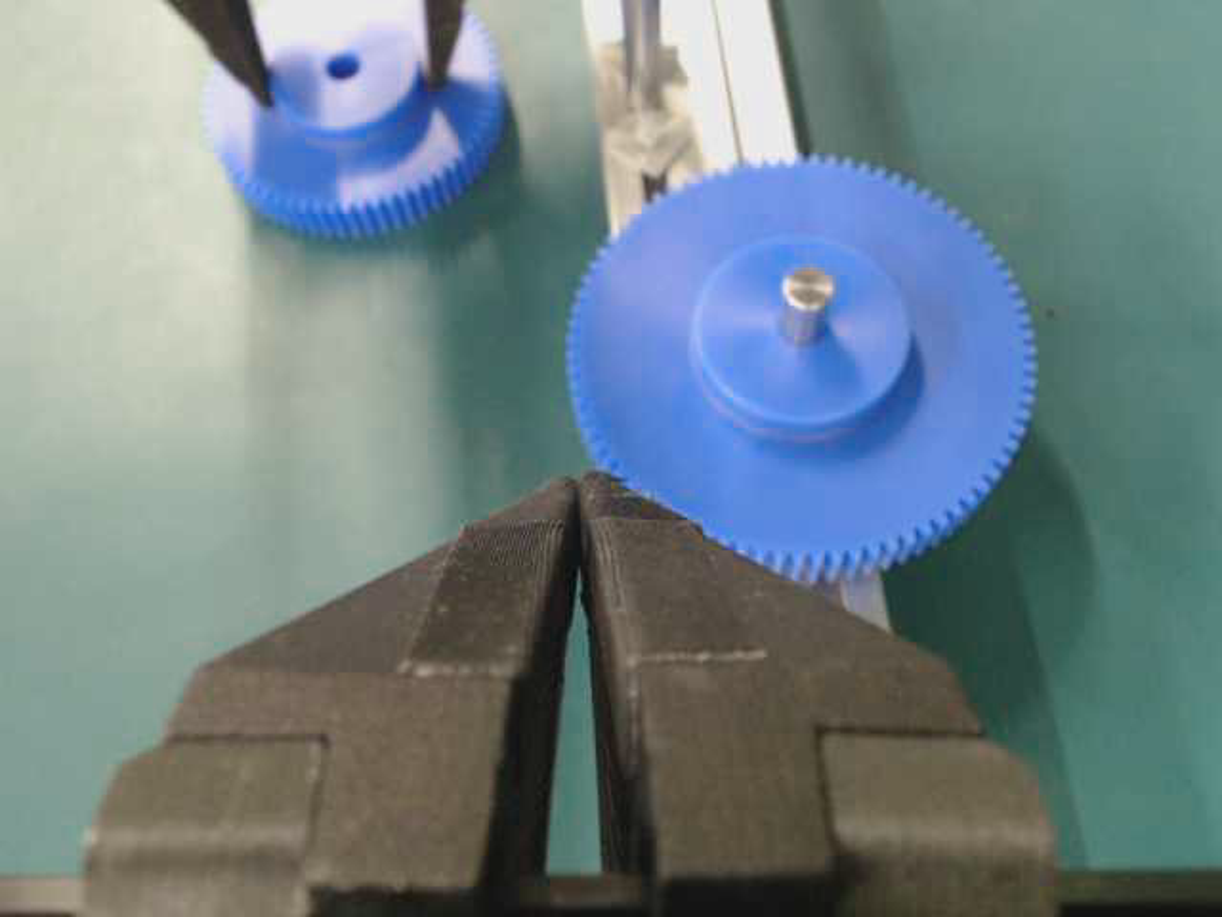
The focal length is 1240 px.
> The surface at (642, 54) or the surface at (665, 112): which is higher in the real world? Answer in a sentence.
The surface at (642, 54) is higher.
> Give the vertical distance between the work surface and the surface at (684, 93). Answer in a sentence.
It's 1 in up.
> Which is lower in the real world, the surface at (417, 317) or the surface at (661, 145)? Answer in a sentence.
The surface at (417, 317) is lower.
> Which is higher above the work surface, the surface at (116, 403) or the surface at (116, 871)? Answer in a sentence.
The surface at (116, 871) is higher.
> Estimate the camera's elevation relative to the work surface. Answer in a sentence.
The camera is at 13 in.
